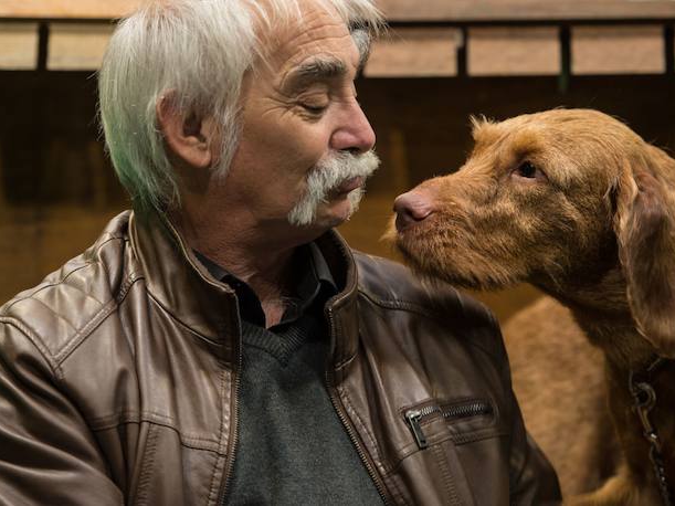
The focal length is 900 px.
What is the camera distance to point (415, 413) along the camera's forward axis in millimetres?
1674

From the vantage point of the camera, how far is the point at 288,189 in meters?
1.70

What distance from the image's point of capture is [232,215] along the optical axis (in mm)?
1759

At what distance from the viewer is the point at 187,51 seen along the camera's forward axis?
1652mm

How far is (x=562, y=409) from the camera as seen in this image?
272cm

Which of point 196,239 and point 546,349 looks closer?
point 196,239

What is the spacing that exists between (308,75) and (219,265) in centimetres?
41

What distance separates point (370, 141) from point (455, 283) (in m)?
0.33

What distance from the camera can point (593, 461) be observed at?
8.63 feet

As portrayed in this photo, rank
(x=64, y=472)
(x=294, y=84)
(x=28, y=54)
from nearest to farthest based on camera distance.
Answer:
(x=64, y=472), (x=294, y=84), (x=28, y=54)

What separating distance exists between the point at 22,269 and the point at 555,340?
165 cm

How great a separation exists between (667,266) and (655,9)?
43.2 inches

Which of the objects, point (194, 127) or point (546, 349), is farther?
point (546, 349)

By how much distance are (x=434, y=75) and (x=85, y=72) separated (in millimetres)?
1042

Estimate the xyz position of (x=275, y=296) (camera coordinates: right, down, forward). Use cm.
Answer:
(-13, 9, 185)

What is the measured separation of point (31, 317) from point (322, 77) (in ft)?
2.23

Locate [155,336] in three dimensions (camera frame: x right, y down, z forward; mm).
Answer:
(-317, 145, 1569)

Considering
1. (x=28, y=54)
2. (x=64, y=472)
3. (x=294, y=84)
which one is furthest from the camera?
(x=28, y=54)

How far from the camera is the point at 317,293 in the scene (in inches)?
69.7

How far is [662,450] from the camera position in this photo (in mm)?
1888

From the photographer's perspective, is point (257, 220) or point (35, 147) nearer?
point (257, 220)

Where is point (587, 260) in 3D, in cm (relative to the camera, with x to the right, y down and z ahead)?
(51, 1, 183)

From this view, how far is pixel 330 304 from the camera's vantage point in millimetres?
1636
